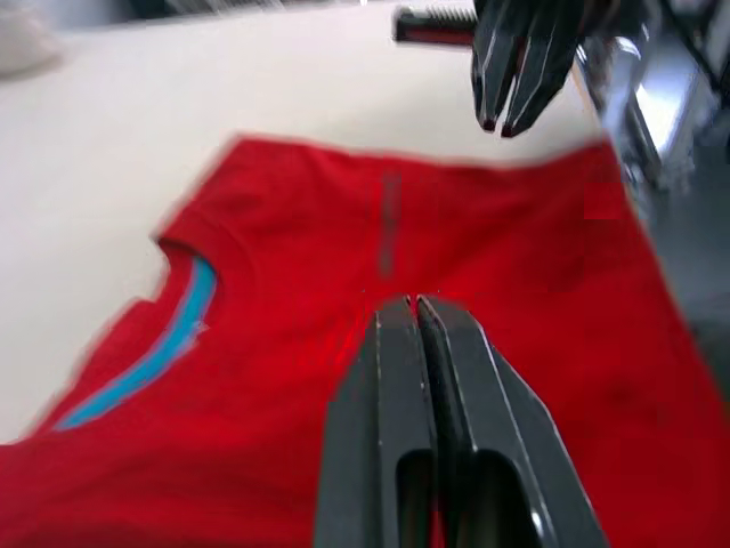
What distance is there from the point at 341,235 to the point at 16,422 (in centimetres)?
16.4

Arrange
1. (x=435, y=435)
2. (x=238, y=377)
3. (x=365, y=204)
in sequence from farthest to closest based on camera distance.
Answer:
(x=365, y=204)
(x=238, y=377)
(x=435, y=435)

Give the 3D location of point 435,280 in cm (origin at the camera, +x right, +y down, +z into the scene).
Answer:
(3.2, 0.3, 20.6)

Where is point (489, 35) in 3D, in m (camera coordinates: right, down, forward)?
(0.046, -0.087, 0.162)

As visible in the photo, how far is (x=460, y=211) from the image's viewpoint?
0.232 metres

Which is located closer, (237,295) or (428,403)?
(428,403)

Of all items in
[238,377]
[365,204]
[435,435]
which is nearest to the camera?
[435,435]

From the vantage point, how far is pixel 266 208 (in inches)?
9.89

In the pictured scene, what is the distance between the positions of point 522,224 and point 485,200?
0.083 feet

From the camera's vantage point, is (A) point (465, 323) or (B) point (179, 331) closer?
(A) point (465, 323)

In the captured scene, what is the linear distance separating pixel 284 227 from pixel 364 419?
0.191 m

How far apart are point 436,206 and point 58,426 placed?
0.197m

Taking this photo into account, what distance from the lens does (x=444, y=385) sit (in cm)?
6.5

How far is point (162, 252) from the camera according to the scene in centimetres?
24.0

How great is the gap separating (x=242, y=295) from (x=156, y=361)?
1.84 inches

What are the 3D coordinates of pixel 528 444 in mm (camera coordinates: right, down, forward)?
(21, 22, 58)

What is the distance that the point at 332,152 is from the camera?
0.283 metres

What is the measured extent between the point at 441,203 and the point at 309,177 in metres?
0.081

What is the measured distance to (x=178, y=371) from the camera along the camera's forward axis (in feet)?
0.600

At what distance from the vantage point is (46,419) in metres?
0.179

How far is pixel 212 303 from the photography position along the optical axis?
212mm

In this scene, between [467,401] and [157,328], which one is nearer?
[467,401]

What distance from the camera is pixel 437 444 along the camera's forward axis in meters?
0.062
